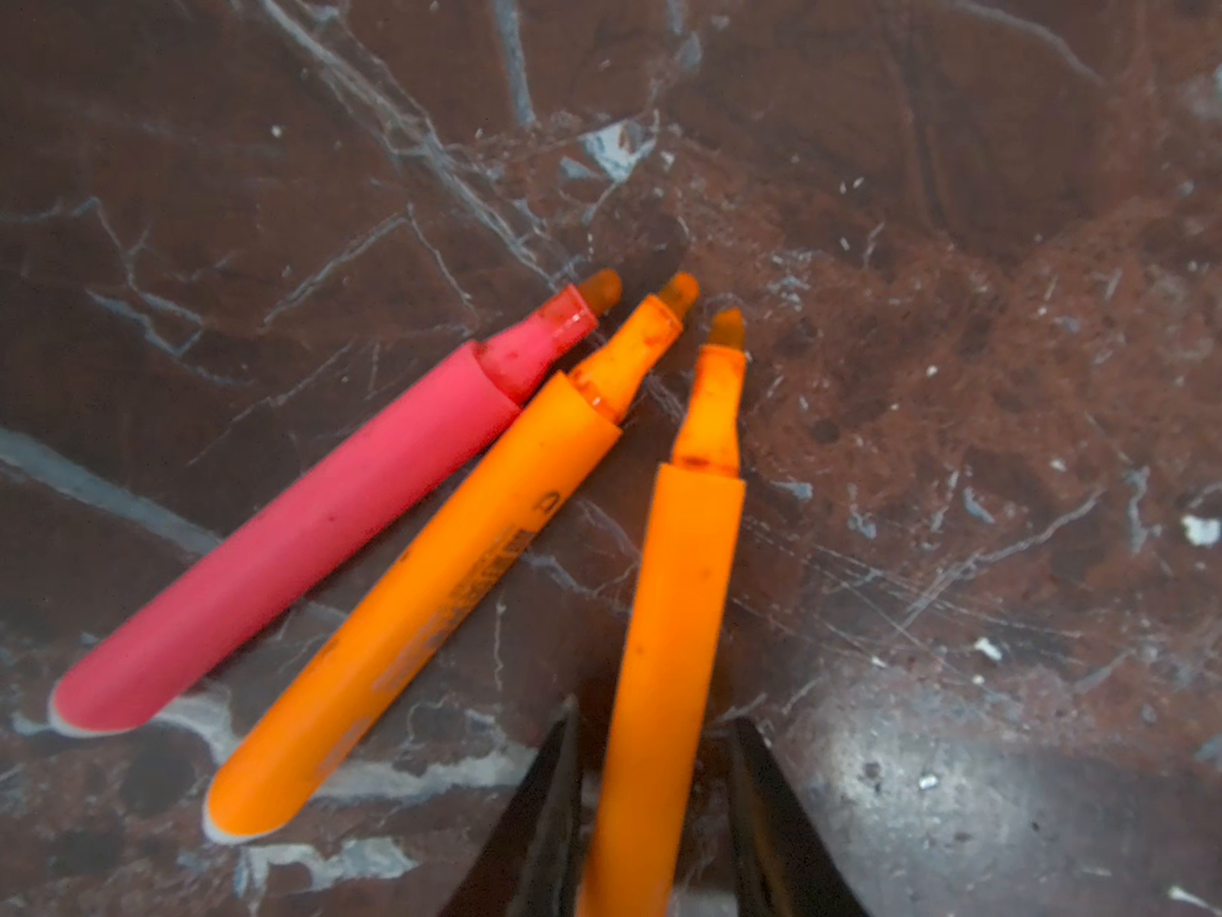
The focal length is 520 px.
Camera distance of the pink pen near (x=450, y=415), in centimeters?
8.6 centimeters.
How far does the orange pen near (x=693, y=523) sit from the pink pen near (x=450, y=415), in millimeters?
44 millimeters.
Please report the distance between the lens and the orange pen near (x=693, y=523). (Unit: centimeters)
7.8 centimeters.
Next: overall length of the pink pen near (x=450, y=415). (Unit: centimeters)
12.3 centimeters.
